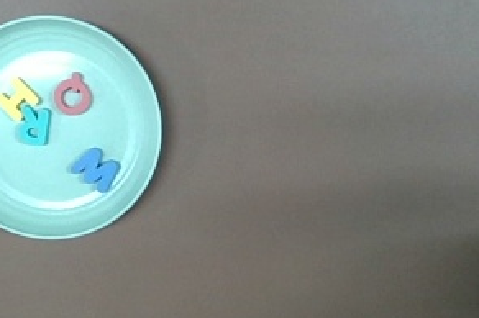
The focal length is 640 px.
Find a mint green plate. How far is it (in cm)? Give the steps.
Location: (53, 190)
Edges: (49, 17), (49, 238)
Size in the image = 238 - 17 = 221 px
Real size: about 19.9 cm
Distance = focal length * real size / size in the image = 640 * 19.9 / 221 = 57.6 cm
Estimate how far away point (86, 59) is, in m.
0.572
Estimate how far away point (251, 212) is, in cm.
60.4
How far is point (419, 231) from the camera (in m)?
0.609
